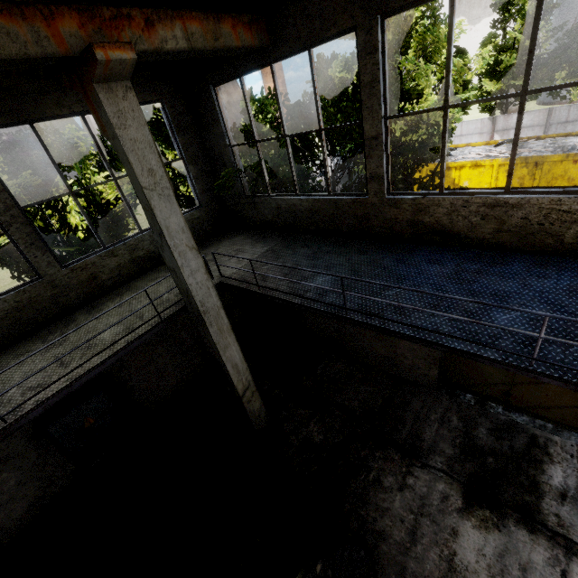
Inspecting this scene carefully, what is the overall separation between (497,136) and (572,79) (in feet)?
17.3

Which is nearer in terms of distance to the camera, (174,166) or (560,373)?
(560,373)

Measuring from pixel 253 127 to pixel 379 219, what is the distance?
361 centimetres

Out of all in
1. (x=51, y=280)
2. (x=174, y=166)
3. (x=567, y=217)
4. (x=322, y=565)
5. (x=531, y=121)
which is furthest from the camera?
(x=531, y=121)

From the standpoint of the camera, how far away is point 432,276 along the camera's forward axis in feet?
15.2

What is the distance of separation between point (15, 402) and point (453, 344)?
6.08 meters

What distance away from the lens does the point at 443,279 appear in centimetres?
450

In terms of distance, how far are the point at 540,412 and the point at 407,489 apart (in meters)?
3.39

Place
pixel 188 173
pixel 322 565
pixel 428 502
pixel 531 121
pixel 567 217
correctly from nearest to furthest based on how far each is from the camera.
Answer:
pixel 322 565 < pixel 567 217 < pixel 428 502 < pixel 188 173 < pixel 531 121

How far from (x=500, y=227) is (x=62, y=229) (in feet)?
44.5

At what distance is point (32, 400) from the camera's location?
4.19 metres

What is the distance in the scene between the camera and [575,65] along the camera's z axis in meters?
18.1

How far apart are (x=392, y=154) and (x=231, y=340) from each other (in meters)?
7.98

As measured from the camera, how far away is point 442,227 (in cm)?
517

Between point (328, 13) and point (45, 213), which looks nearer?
point (328, 13)

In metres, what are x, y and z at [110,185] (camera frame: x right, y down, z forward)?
(-6.48, -3.76, 10.50)

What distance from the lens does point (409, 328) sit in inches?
149

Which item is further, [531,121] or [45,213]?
[531,121]

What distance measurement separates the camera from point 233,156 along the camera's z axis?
7.55 meters

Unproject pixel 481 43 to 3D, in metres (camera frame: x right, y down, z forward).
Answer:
(13.67, -17.38, 20.48)

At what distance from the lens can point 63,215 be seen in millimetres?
9406

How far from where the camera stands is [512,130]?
19.8 m

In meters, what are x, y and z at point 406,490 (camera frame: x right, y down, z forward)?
(2.34, 4.00, 5.73)
